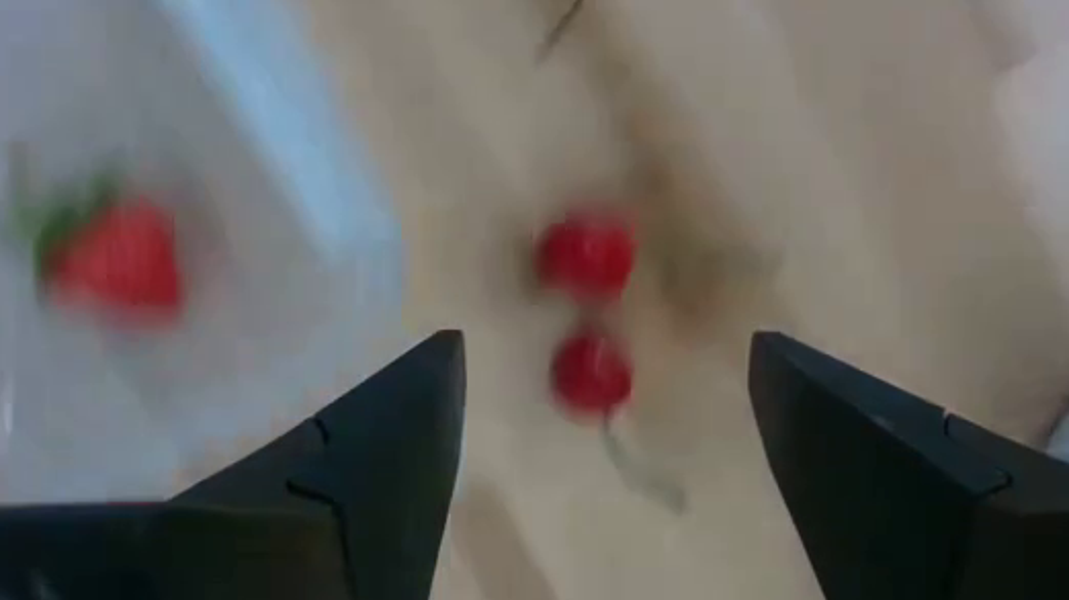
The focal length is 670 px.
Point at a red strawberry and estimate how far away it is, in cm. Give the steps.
Location: (111, 265)
Edges: (46, 259), (175, 259)
Size in the image = 175 − 46 = 129 px
Actual size ≈ 3.4 cm
Depth = focal length × actual size ÷ size in the image = 670 × 3.4 ÷ 129 = 17.7 cm
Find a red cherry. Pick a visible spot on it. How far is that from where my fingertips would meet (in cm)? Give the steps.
Where the fingertips would meet: pixel (626, 361), depth ≈ 10.9 cm
Red cherry: pixel (590, 363), depth ≈ 18.5 cm
Forward = object depth − fingertip depth = 18.5 − 10.9 = 7.6 cm
Right of the fingertips ≈ -0.3 cm
Down from the fingertips ≈ 1.4 cm
Distance = √(forward² + right² + down²) = √(7.6² + (-0.3)² + 1.4²) = 7.7 cm
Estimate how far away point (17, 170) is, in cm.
19.8
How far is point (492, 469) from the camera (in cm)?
20.7
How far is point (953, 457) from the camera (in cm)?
6.5
